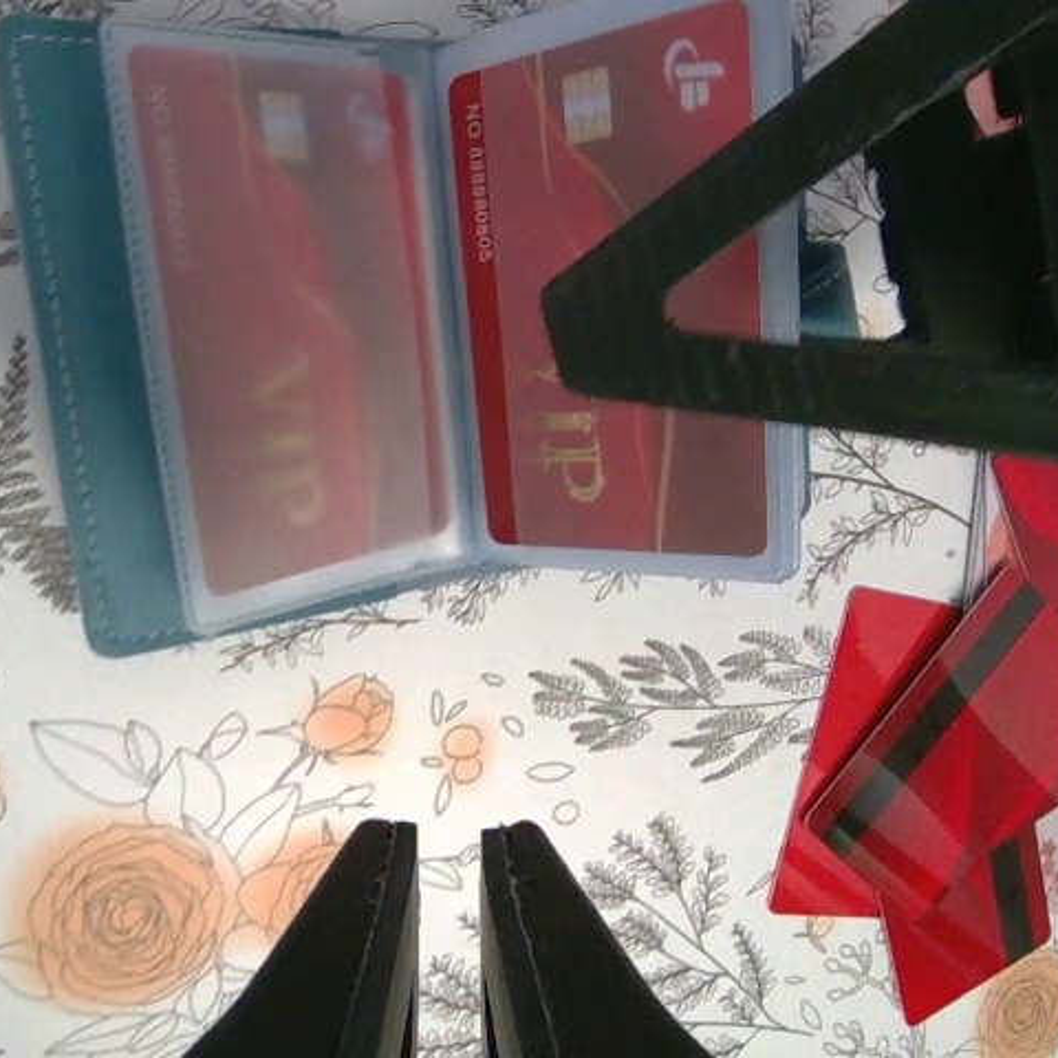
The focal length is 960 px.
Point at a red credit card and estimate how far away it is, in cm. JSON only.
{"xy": [285, 472], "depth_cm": 16.5}
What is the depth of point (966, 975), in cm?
26.6
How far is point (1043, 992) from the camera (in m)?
0.279
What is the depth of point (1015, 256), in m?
0.152
